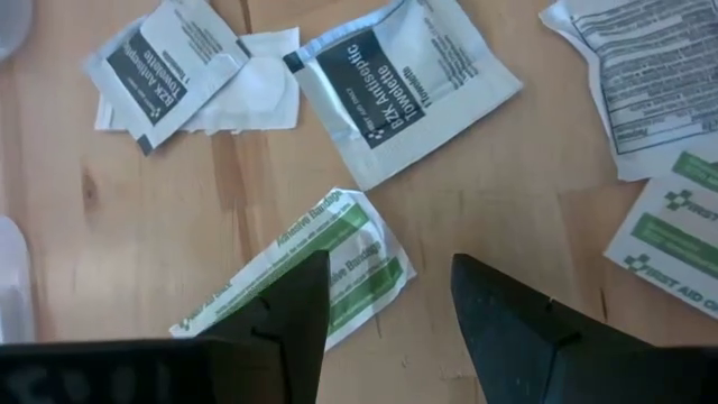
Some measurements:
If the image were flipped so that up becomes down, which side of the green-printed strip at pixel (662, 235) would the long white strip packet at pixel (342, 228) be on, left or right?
Left

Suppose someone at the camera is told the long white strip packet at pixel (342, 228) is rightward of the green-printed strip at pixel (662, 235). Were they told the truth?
No

